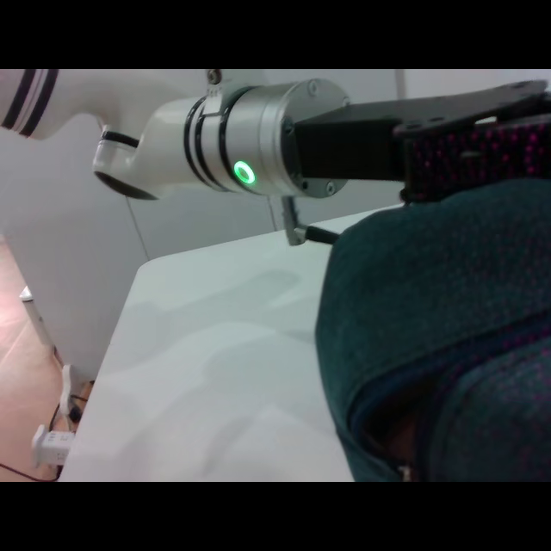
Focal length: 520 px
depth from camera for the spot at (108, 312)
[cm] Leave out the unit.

156.6

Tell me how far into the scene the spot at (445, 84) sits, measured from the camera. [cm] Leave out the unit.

98.9

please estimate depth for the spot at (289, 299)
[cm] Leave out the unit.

48.9

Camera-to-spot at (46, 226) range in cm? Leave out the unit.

141.5

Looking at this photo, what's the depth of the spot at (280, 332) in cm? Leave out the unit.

44.4

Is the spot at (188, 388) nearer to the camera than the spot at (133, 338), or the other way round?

spot at (188, 388)

